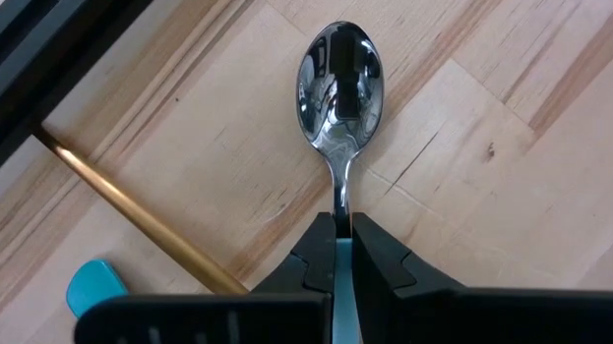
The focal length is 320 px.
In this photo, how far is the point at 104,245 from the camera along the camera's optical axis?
0.369 feet

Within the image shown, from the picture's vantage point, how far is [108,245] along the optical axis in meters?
0.112

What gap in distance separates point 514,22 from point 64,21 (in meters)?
0.150

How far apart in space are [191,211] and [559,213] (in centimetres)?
12.8

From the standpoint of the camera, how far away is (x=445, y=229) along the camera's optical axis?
109 millimetres

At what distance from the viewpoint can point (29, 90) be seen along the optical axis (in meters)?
0.106

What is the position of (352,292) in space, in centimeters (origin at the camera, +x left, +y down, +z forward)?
(-1.5, 3.8, 9.9)

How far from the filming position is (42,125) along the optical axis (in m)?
0.115

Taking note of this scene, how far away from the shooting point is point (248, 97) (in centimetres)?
11.2

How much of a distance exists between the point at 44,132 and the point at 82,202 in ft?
0.096

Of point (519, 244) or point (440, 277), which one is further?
point (519, 244)

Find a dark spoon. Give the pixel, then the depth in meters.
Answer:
(338, 84), 0.101 meters

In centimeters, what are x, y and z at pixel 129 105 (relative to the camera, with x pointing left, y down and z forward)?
(6.3, -2.4, 11.4)

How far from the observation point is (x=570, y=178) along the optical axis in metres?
0.108

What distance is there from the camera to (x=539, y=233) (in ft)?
0.355

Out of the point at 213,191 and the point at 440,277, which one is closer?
the point at 440,277

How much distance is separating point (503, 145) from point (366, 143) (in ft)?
0.162
